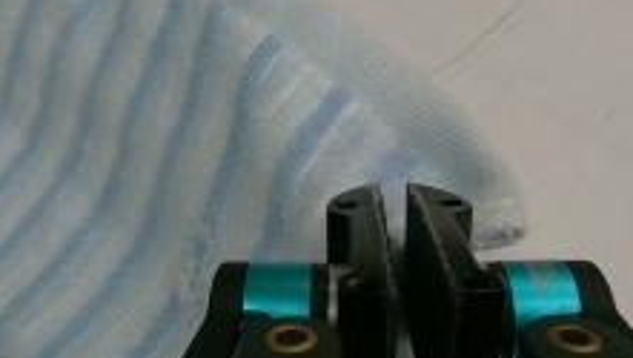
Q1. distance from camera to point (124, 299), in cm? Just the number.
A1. 17

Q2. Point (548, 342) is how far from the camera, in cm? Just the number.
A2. 7

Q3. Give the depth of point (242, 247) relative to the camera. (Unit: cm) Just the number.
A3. 16

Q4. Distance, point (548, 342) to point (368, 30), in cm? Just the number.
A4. 21

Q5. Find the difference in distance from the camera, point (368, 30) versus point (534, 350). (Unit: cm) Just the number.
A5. 20

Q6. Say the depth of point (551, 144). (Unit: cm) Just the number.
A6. 22

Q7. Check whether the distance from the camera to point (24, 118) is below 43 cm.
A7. Yes.

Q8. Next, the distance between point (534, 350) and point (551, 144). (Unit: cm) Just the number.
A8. 17

